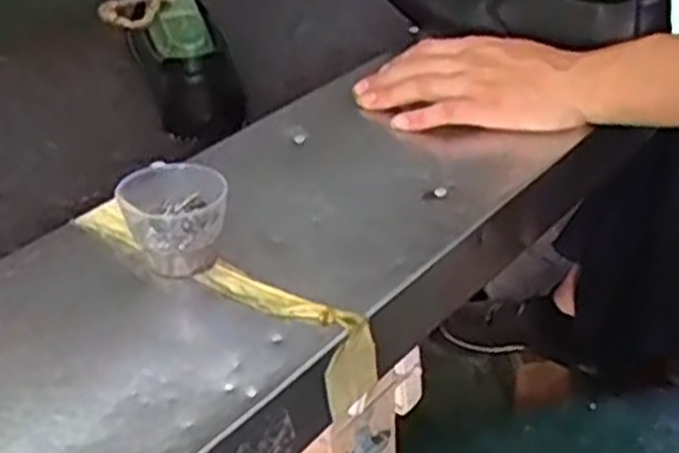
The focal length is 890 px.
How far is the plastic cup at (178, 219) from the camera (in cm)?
54.9
